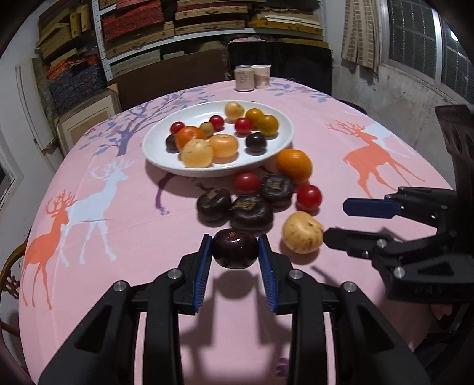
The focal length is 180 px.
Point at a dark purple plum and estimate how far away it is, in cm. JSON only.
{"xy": [234, 250], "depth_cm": 10.8}
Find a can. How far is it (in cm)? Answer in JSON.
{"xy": [244, 77], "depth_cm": 50.7}
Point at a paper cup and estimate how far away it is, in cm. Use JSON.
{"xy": [261, 75], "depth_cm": 52.3}
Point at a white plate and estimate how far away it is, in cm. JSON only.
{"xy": [195, 116], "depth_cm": 36.7}
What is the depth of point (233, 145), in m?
0.250
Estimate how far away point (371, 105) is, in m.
1.097
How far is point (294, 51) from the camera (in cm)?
108.4
